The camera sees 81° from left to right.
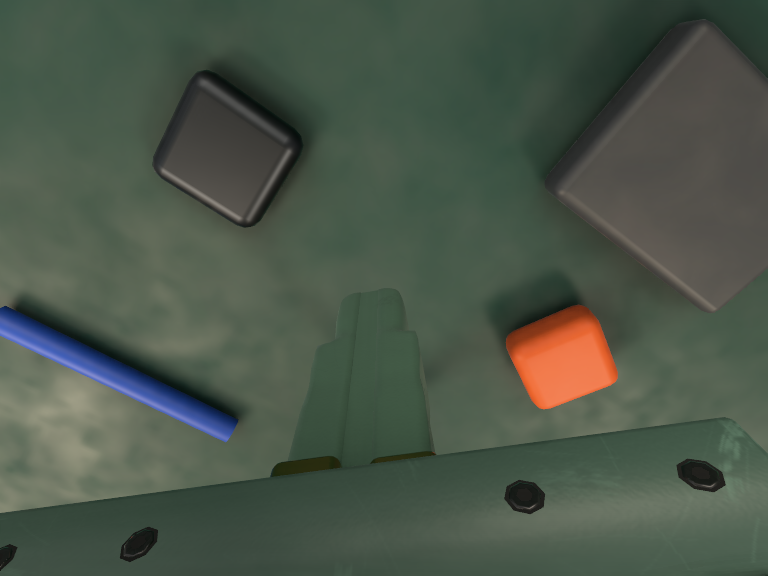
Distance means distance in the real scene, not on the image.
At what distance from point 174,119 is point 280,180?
0.053 meters

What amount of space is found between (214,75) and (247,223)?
0.068 m

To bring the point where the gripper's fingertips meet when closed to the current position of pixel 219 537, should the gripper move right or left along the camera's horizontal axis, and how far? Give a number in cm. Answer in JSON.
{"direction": "left", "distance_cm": 1.8}

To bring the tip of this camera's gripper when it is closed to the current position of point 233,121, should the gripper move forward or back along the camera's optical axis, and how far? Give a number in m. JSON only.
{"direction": "forward", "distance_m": 0.051}

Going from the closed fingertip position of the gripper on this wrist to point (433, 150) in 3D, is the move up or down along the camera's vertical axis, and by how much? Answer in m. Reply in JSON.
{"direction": "up", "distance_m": 0.079}

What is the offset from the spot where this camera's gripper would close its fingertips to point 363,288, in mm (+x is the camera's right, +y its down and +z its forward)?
(-9, -9, 107)

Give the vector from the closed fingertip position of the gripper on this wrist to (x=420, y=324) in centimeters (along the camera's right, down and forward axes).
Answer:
(2.5, 1.2, 11.8)

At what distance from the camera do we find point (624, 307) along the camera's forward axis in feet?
0.868

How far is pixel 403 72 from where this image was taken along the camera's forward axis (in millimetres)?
211

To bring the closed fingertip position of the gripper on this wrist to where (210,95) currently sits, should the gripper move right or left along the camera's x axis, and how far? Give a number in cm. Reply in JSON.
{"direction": "left", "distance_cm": 7.4}

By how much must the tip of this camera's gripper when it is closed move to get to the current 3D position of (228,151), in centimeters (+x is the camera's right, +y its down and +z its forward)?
(-6.9, -7.3, 5.7)

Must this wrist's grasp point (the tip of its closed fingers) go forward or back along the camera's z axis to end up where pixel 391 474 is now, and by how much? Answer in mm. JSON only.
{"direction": "back", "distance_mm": 90}

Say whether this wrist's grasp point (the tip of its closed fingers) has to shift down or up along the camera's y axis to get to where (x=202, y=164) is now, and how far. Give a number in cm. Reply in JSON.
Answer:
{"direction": "up", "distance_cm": 6.8}

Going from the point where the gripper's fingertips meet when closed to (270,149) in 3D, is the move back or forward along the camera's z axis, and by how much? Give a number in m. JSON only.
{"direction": "forward", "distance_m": 0.056}

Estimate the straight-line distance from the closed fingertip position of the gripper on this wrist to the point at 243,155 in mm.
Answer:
111

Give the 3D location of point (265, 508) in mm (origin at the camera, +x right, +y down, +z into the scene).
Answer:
(-16, 30, 61)

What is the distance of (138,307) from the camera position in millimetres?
266

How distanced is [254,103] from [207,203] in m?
0.053

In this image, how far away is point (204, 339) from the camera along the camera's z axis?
27.5 centimetres

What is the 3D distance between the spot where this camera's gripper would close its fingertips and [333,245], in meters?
0.105
